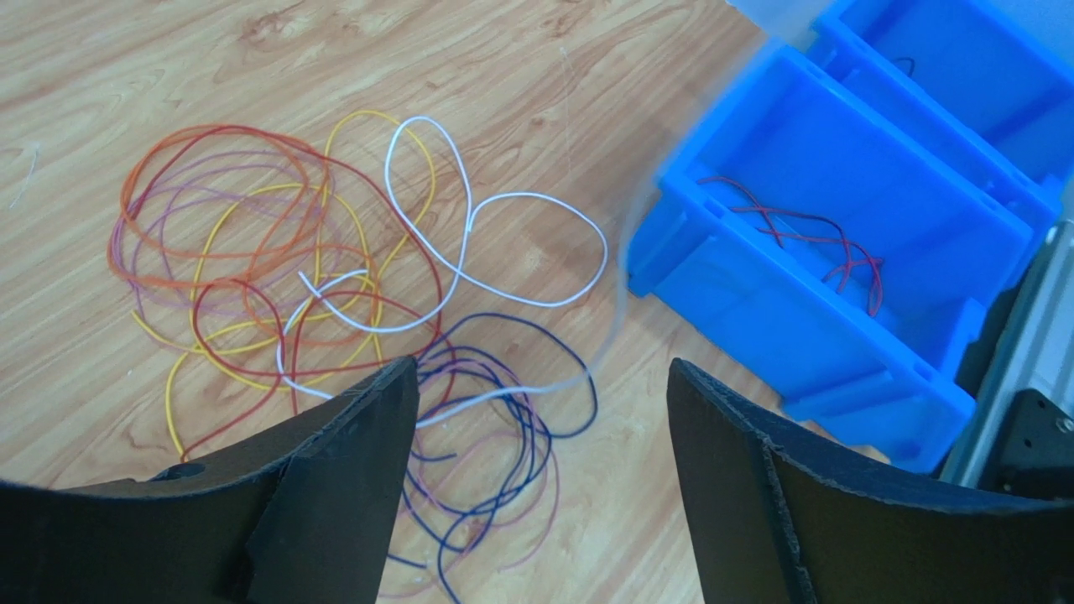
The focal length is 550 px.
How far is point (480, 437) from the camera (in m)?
0.323
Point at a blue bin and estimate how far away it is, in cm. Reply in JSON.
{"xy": [792, 137], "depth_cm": 37.7}
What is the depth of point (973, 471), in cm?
39.2
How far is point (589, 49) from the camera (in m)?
0.458
